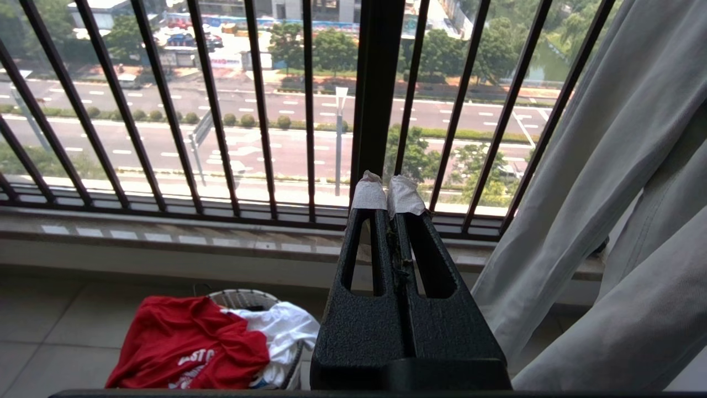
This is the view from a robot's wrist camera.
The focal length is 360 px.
* **the spot at pixel <479, 195> distance from viewpoint (inches):** 44
* **the red garment at <188, 342> distance from viewpoint (inches):** 34
* **the laundry basket at <242, 298> distance from viewpoint (inches):** 40
* **the spot at pixel <77, 311> distance from viewpoint (inches):** 51
* **the white cloth at <281, 326> distance from viewpoint (inches):** 35
